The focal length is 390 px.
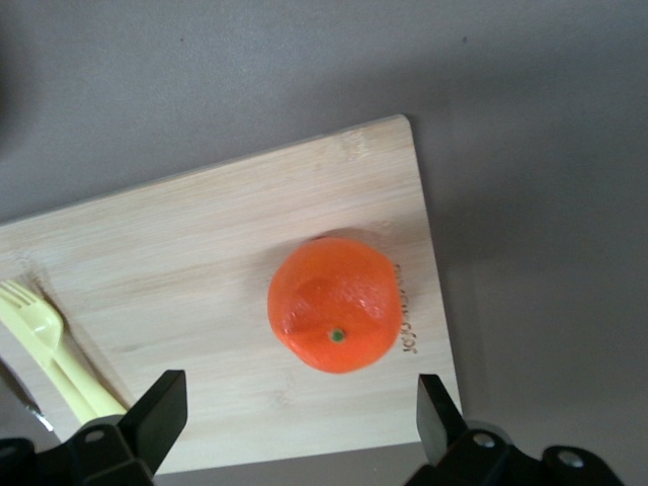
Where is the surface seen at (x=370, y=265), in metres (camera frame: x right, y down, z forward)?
(0.022, 0.009, 0.200)

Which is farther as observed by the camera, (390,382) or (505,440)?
(390,382)

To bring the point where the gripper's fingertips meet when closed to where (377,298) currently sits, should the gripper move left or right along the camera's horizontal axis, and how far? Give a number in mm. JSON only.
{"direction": "right", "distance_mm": 35}

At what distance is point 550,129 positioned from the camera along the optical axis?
21.9 cm

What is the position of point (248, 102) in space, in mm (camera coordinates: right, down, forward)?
(-45, -82, 222)

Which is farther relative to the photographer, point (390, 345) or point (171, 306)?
point (171, 306)

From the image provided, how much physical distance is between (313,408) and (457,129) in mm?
220

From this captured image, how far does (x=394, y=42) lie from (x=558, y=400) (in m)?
0.28

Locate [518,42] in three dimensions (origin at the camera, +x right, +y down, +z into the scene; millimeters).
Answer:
(100, -107, 203)

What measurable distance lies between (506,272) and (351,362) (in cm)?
12.3

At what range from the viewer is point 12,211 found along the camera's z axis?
0.847 ft

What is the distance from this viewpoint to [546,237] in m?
0.24

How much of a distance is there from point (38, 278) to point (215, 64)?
18.8 centimetres

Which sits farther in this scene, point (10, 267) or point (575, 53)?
point (10, 267)

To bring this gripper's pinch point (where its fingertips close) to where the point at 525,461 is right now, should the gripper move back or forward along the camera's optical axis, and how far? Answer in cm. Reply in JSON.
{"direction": "back", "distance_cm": 6.1}

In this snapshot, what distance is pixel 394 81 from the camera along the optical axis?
214mm

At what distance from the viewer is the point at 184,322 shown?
270mm

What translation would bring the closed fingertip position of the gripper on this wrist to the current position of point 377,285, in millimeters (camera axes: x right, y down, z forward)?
(35, -43, 32)

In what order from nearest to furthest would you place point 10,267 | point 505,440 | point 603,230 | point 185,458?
1. point 505,440
2. point 603,230
3. point 10,267
4. point 185,458

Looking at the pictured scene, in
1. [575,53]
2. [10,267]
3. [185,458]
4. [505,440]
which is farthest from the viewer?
[185,458]

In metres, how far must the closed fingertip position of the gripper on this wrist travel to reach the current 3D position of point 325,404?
0.14

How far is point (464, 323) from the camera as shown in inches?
10.73

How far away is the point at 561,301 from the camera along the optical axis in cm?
26.1

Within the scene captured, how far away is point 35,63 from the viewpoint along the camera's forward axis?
0.22m

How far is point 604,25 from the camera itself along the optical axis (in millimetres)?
198

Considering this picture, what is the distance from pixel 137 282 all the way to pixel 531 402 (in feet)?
0.98

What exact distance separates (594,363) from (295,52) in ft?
0.95
